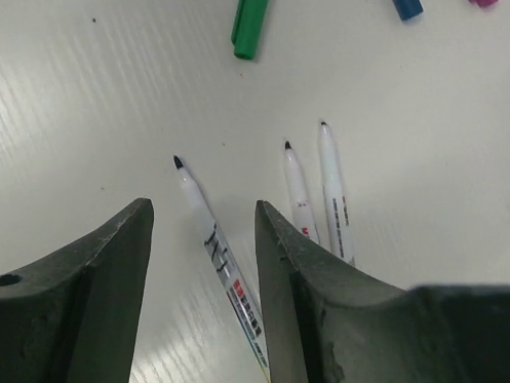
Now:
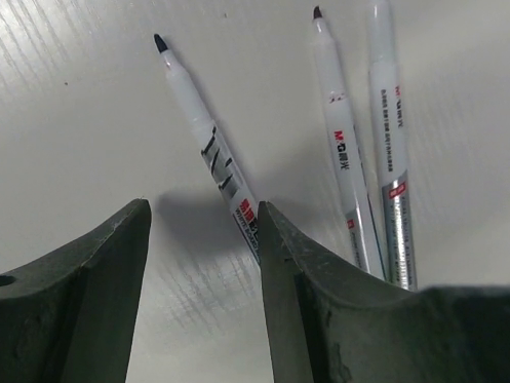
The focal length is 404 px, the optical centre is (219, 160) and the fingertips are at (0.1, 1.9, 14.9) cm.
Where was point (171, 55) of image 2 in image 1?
[185, 171]
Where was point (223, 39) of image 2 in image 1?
[222, 161]
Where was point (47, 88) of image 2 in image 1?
[87, 191]
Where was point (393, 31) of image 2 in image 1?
[338, 159]
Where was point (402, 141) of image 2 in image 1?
[349, 235]
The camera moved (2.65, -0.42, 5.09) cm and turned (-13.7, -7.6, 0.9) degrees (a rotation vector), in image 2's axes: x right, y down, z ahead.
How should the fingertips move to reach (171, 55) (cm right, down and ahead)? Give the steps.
In image 1: (185, 171)
Lens distortion: small
With the camera's turn undone = (185, 171) rotated by (13.7, 7.6, -0.9) degrees = (238, 73)
Shift in x = 238 − 171 = 67 px
Pixels from centre = 238 − 219 = 19 px
Depth = (focal length × move right − pixels from centre × move ahead) ÷ shift = (404 × 2.65 − 19 × 5.09) ÷ 67 = (1070.6 − 96.71) ÷ 67 = 973.89 ÷ 67 = 14.5 cm
Right of the camera = (x − centre x) × depth ÷ focal length = (171 − 219) × 14.5 ÷ 404 = -1.7 cm
Down from the camera = (y − centre y) × depth ÷ focal length = (55 − 160) × 14.5 ÷ 404 = -3.8 cm
From the fingertips = (right, down, depth) − fingertips = (-1.7, -3.8, 14.5) − (0.1, 1.9, 14.9) = (-1.8, -5.7, -0.4) cm
Between the fingers? no
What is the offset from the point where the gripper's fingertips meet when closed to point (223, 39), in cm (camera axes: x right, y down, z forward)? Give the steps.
In image 1: (222, 161)
Lens distortion: small
With the camera's turn undone = (222, 161) rotated by (13.7, 7.6, -0.9) degrees = (276, 61)
Shift in x = 276 − 223 = 53 px
Pixels from centre = 276 − 219 = 57 px
Depth = (focal length × move right − pixels from centre × move ahead) ÷ shift = (404 × 2.65 − 57 × 5.09) ÷ 53 = (1070.6 − 290.13) ÷ 53 = 780.47 ÷ 53 = 14.7 cm
Right of the camera = (x − centre x) × depth ÷ focal length = (223 − 219) × 14.7 ÷ 404 = 0.1 cm
Down from the camera = (y − centre y) × depth ÷ focal length = (39 − 160) × 14.7 ÷ 404 = -4.4 cm
From the fingertips = (right, down, depth) − fingertips = (0.1, -4.4, 14.7) − (0.1, 1.9, 14.9) = (0.0, -6.3, -0.2) cm
Between the fingers? no
